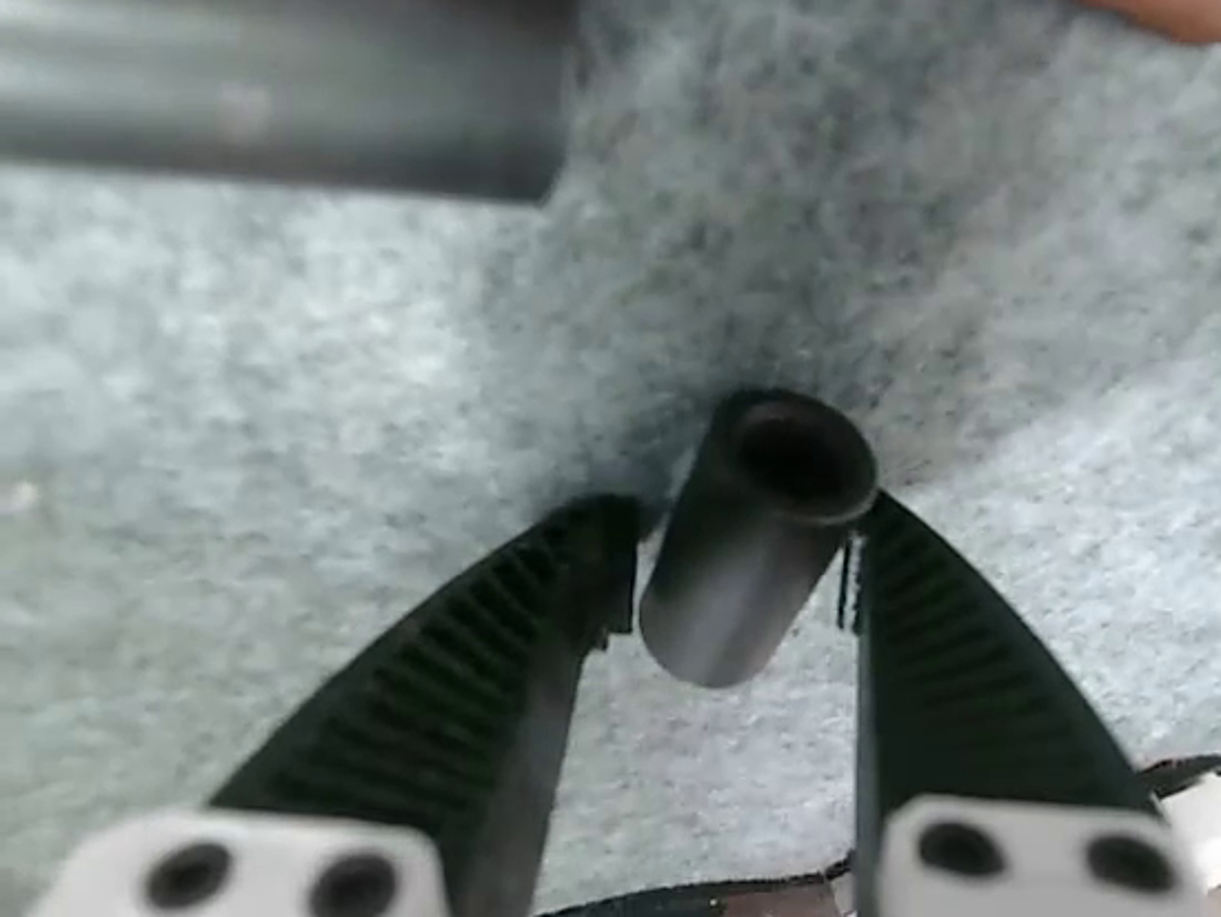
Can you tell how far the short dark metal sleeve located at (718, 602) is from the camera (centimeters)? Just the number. 10.4
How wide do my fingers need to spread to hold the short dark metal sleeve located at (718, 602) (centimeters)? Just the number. 1.7
